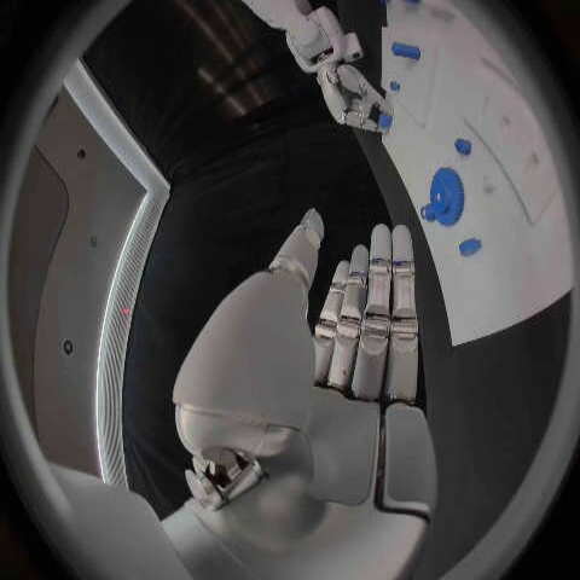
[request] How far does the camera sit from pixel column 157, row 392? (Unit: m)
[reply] 0.705 m
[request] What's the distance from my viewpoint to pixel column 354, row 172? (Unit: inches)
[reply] 36.0 in
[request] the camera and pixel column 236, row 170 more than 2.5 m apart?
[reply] nope
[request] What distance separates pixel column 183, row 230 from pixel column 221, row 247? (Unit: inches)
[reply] 19.9 in
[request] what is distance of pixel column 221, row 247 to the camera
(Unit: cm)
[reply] 95.2 cm
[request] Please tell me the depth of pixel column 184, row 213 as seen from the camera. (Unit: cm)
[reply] 121.5 cm
